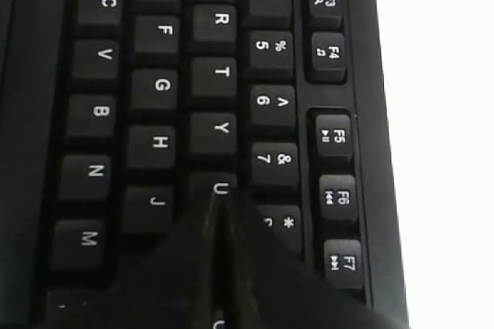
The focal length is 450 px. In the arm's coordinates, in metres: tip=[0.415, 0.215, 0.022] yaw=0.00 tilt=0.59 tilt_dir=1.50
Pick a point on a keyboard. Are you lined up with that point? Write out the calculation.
Keyboard: at (143, 61)
Going straight down, the gripper lands at: (217, 243)
Gap right in the picture ≈ -0.025 m
Gap up in the picture ≈ 0.057 m
Picture right, in the arm's axes = (cos(yaw), sin(yaw)) = (cos(0.00), sin(0.00)) = (1.000, 0.000)
Picture up, in the arm's axes = (-sin(yaw), cos(yaw)) = (0.000, 1.000)
Move = gap right * picture right + gap up * picture up = -0.025 * (1.000, 0.000) + 0.057 * (0.000, 1.000) = (-0.025, 0.057) m
New position = tip + move = (0.415, 0.215) + (-0.025, 0.057) = (0.390, 0.272) m
Distance to move = sqrt((-0.025)^2 + 0.057^2) = 0.062 m
Lined up (within 0.02 m)? 0.062 >= 0.02, so no
